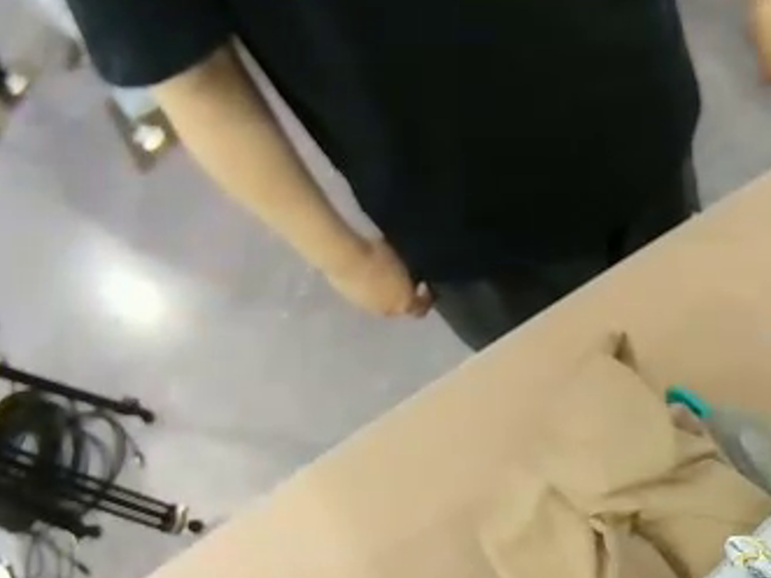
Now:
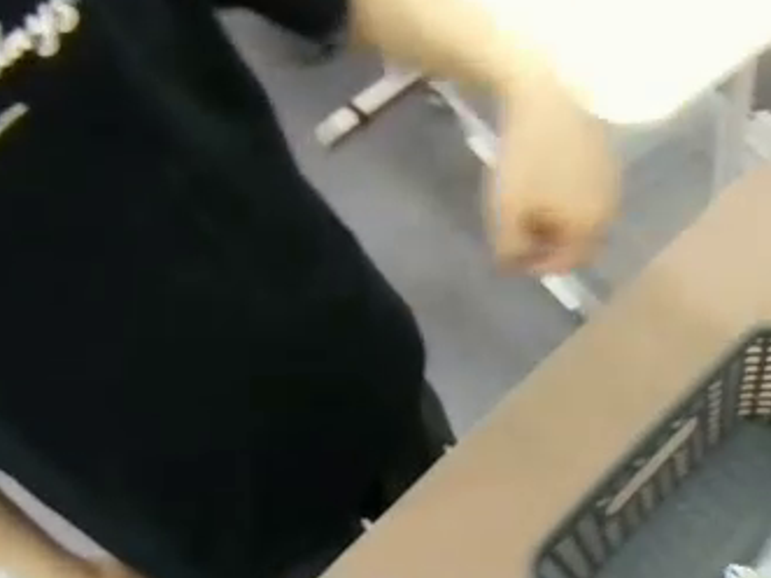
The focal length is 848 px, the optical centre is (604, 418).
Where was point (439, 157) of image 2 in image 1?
out of view
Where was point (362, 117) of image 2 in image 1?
out of view
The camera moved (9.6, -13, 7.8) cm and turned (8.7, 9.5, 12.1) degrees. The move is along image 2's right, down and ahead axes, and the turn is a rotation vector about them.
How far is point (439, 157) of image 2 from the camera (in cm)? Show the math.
Same point in image 1: out of view, so can't triangulate
Estimated depth ≈ 182.3 cm
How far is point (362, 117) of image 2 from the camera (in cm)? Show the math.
Same point in image 1: out of view, so can't triangulate
Estimated depth ≈ 185.9 cm
